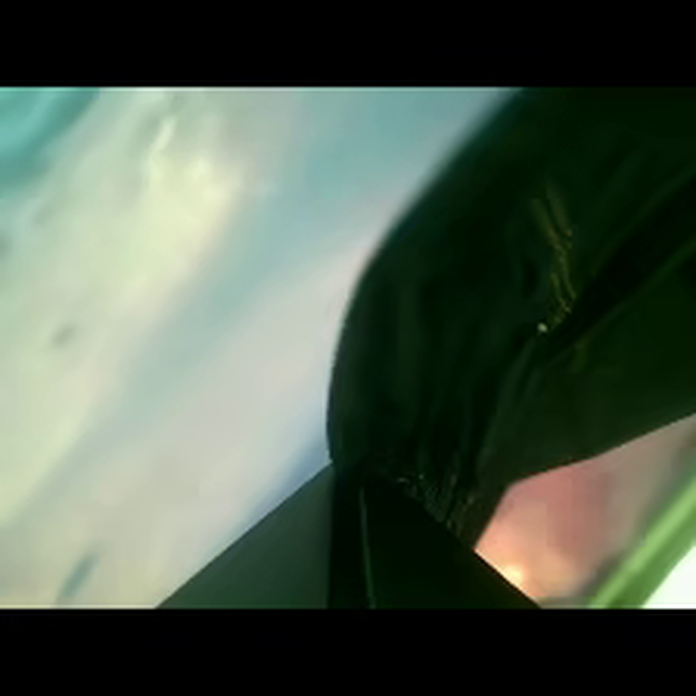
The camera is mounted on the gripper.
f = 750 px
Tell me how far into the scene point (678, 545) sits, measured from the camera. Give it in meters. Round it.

0.48

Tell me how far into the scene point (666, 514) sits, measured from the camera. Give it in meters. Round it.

0.48

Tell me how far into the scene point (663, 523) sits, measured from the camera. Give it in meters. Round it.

0.48

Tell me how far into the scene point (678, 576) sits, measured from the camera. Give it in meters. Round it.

0.48

